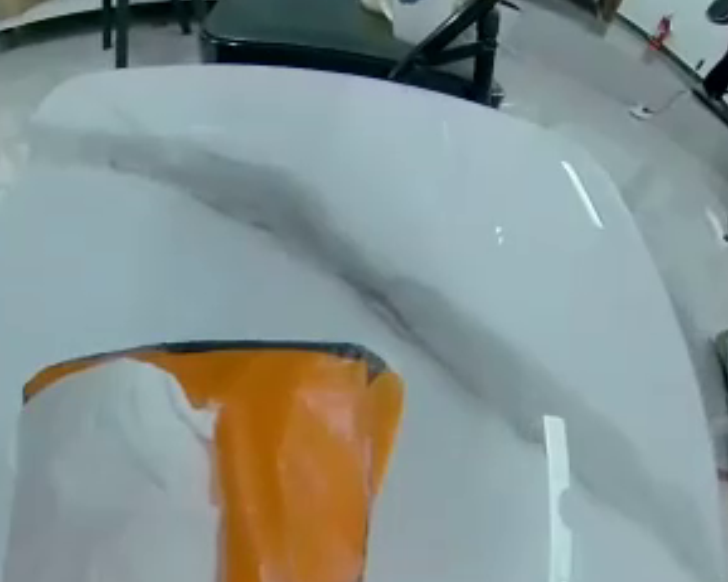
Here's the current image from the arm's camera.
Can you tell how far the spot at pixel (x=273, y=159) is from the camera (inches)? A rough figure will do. 10 in.
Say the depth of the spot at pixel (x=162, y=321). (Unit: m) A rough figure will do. 0.16 m.
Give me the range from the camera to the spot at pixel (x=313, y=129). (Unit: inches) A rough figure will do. 11 in.
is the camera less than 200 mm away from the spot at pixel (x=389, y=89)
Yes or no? No.
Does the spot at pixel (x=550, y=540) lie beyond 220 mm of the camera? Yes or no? No.
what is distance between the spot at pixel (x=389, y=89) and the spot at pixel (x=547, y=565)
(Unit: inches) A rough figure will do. 14 in.
